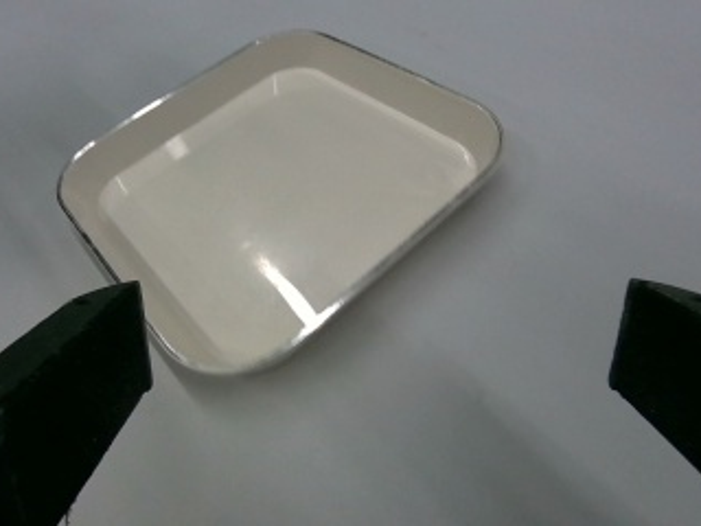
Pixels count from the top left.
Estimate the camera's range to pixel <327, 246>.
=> 0.182 metres
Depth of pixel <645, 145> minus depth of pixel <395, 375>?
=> 0.041 metres
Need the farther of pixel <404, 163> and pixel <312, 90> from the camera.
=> Pixel <312, 90>
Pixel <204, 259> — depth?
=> 0.187 metres
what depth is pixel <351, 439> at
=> 0.142 metres
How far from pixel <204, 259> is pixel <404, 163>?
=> 0.092 metres
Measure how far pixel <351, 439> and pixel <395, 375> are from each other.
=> 0.024 metres
